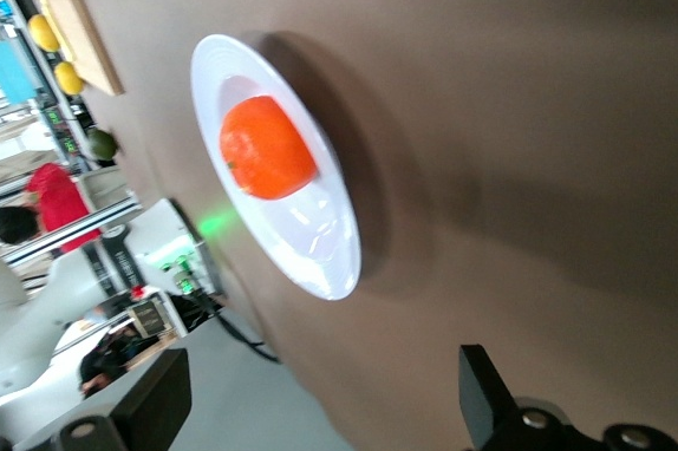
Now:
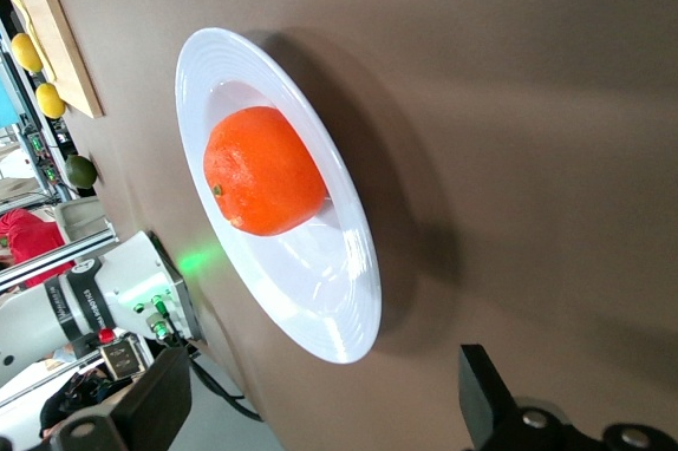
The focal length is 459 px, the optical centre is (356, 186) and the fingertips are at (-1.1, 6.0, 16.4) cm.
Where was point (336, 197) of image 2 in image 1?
[322, 169]
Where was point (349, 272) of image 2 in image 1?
[338, 227]
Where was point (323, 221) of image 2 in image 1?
[317, 186]
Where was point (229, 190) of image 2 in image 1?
[240, 165]
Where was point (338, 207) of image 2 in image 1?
[325, 176]
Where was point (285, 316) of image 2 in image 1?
[290, 267]
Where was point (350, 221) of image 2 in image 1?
[334, 188]
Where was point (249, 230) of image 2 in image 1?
[257, 196]
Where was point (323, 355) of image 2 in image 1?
[320, 295]
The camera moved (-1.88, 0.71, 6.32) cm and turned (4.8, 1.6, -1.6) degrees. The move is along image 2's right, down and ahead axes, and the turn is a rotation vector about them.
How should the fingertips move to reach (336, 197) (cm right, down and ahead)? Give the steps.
Same point in image 1: (322, 169)
Lens distortion: small
With the camera's turn undone = (322, 169) rotated by (-4.8, -1.6, 1.6) degrees = (309, 206)
Parallax in x = 309 - 336 = -27 px
Pixels from centre = 309 - 356 = -47 px
Depth = (focal length * move right - pixels from centre * move ahead) / parallax = (459 * (-1.88) - (-47) * 6.32) / (-27) = (-862.92 - (-297.04)) / (-27) = -565.88 / (-27) = 21.0 cm
Right of the camera = (x - centre x) * depth / focal length = (336 - 356) * 21.0 / 459 = -0.9 cm
Down from the camera = (y - centre y) * depth / focal length = (197 - 186) * 21.0 / 459 = 0.5 cm
From the fingertips = (right, down, depth) - fingertips = (-0.9, 0.5, 21.0) - (-1.1, 6.0, 16.4) = (0.2, -5.5, 4.6) cm
Between the fingers? no
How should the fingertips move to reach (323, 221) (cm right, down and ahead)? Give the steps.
Same point in image 1: (317, 186)
Lens distortion: small, but there's too little parallax to triangulate reliably
Depth: about 28.7 cm
Right of the camera = (x - centre x) * depth / focal length = (323 - 356) * 28.7 / 459 = -2.1 cm
Down from the camera = (y - centre y) * depth / focal length = (221 - 186) * 28.7 / 459 = 2.2 cm
From the fingertips = (right, down, depth) - fingertips = (-2.1, 2.2, 28.7) - (-1.1, 6.0, 16.4) = (-1.0, -3.8, 12.3) cm
Between the fingers? no
